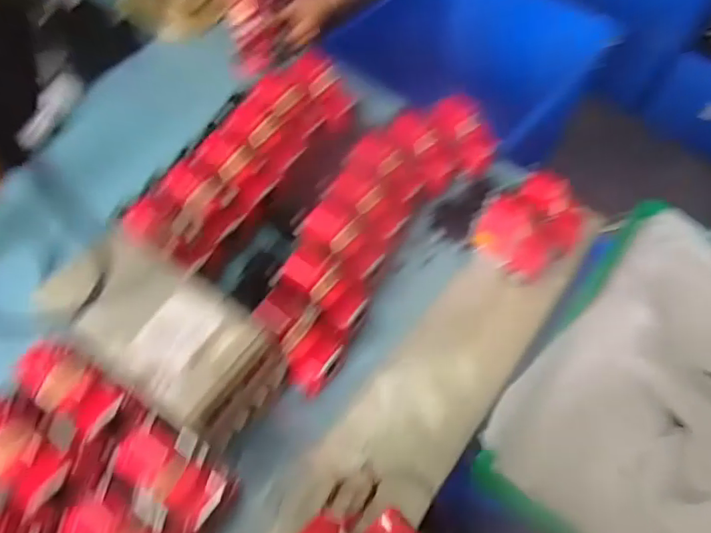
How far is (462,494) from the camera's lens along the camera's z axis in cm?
62.8

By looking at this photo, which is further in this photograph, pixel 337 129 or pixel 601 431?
pixel 337 129

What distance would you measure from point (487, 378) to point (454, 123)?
16.59 inches

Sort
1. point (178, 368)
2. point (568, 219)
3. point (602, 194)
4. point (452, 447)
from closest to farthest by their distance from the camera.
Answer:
point (178, 368)
point (452, 447)
point (568, 219)
point (602, 194)

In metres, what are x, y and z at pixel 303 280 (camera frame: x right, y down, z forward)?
(-0.070, 0.019, 0.698)

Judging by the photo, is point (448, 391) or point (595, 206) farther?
point (595, 206)

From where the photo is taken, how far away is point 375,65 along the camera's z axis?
3.786 ft

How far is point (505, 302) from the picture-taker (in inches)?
30.49

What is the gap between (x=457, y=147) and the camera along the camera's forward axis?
2.770 ft

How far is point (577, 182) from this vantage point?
241.6 cm

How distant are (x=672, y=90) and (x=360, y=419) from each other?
2.15 m

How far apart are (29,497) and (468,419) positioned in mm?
520

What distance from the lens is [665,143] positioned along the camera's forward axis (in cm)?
217.3

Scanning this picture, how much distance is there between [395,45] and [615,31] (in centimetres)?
143.4

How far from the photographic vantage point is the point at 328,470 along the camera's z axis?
658 mm

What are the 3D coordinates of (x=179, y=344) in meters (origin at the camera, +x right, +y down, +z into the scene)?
(-0.197, 0.089, 0.588)

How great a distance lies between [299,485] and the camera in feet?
2.12

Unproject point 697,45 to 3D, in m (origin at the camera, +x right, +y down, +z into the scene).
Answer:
(1.392, -0.902, 1.983)

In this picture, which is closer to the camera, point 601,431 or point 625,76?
point 601,431

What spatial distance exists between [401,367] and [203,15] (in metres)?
0.84

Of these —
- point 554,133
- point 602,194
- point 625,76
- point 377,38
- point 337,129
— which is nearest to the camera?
point 337,129

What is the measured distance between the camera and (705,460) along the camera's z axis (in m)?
0.60

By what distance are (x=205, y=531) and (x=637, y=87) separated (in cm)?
234.9
